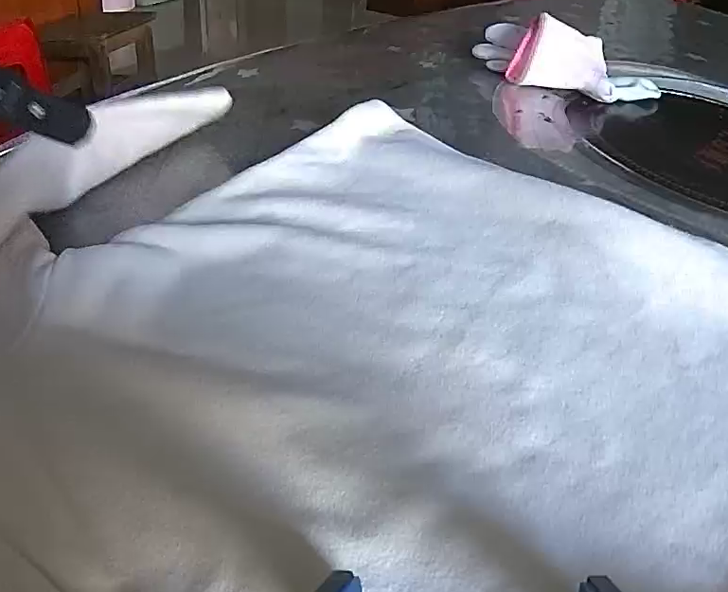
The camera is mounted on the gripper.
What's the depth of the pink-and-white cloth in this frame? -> 0.471 metres
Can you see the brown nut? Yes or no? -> No
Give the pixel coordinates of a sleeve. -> 137,134
